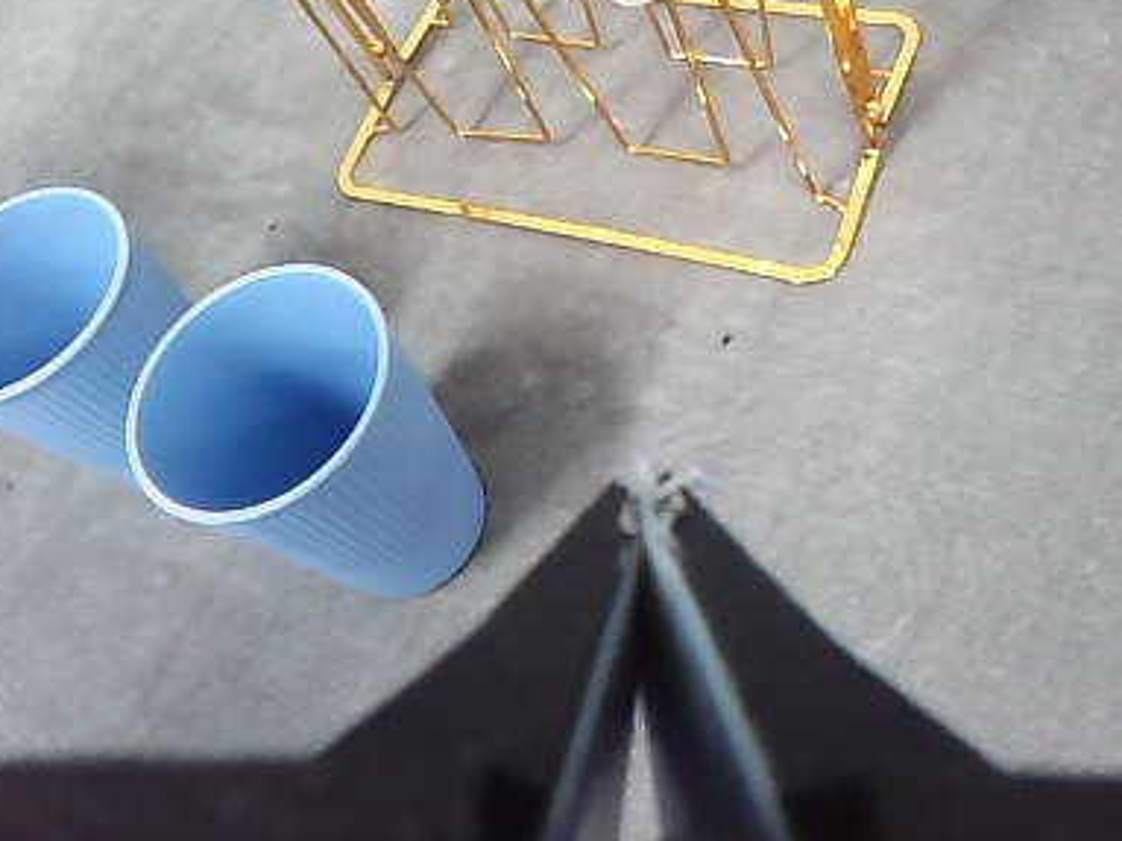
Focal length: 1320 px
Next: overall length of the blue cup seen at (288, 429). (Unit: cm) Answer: 11.5 cm
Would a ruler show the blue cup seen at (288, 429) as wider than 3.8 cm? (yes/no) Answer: yes
